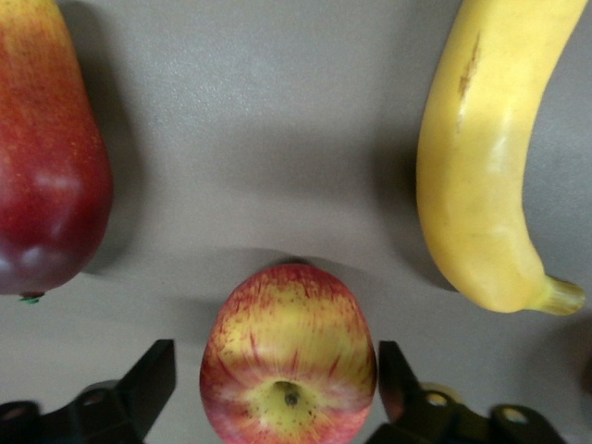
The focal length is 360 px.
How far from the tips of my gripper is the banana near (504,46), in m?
0.153 meters in a straight line.
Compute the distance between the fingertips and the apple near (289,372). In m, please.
0.044 meters, roughly.
